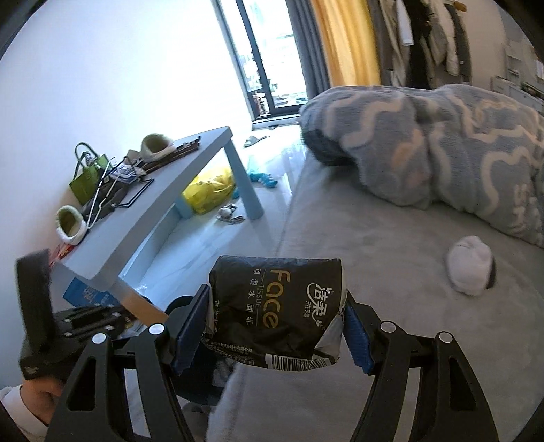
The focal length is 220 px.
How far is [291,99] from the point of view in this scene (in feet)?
6.791

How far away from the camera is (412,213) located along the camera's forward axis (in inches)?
10.30

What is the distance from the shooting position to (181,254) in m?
0.991

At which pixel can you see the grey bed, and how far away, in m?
[395,238], 0.234 m

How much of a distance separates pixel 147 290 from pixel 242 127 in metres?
1.773

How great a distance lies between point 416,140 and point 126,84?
125.8cm

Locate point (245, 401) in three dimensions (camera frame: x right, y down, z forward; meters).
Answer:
(-0.024, 0.164, 0.143)

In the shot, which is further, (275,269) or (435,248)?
(435,248)

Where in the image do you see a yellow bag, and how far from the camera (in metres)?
(210, 189), 1.158 metres

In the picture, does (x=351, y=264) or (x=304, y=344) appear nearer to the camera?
(x=304, y=344)

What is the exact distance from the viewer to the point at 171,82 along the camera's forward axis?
1.078m

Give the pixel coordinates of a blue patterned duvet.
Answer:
(447, 147)

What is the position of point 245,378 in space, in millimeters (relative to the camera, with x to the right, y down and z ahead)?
(-26, 149, 163)

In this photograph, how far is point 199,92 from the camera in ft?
4.469

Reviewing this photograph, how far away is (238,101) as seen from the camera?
6.374 ft

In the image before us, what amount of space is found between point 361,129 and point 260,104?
2.327 meters

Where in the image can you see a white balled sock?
(469,269)

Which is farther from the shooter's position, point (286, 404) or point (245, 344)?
point (286, 404)

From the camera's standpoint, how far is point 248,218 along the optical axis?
3.482 ft

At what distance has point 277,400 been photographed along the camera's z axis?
134 mm

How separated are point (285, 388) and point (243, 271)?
123mm
